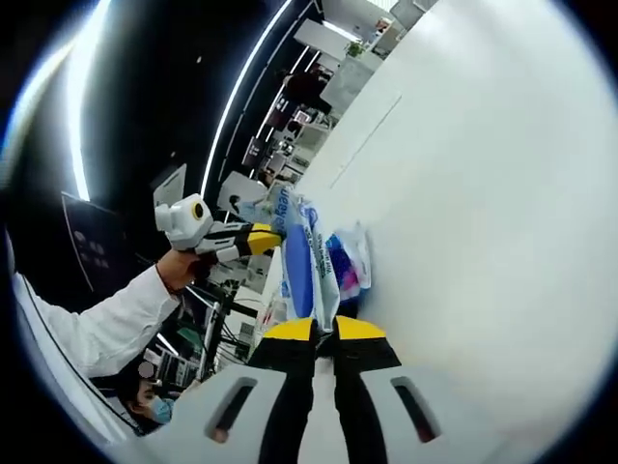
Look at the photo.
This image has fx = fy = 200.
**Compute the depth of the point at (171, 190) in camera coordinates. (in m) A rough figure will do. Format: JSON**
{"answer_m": 2.7}

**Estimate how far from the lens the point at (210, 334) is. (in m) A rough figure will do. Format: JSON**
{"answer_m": 0.5}

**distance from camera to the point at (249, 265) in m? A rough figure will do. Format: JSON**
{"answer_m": 4.7}

